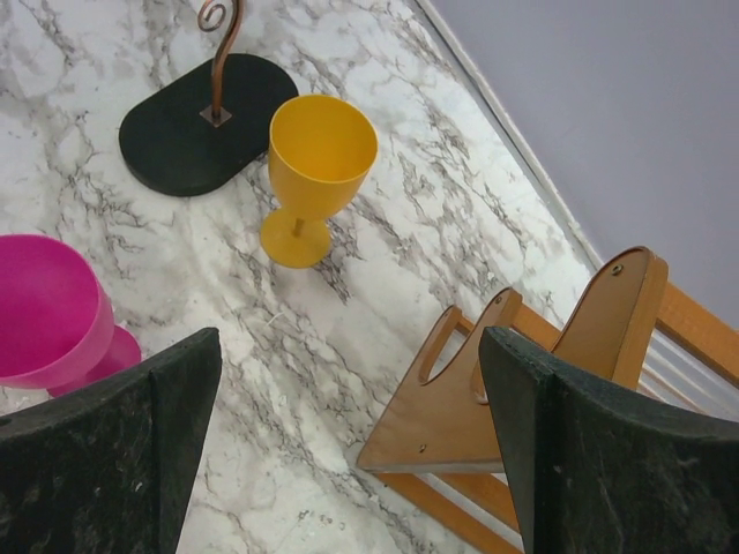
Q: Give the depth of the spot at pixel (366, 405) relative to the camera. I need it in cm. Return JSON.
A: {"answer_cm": 44.5}
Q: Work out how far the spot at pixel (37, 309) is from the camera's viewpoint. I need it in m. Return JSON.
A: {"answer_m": 0.306}
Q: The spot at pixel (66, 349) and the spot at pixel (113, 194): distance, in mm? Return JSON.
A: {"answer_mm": 178}
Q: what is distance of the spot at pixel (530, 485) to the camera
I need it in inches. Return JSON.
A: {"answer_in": 4.2}
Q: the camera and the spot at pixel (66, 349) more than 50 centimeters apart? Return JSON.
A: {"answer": false}
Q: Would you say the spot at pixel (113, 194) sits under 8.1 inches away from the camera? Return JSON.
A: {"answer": false}
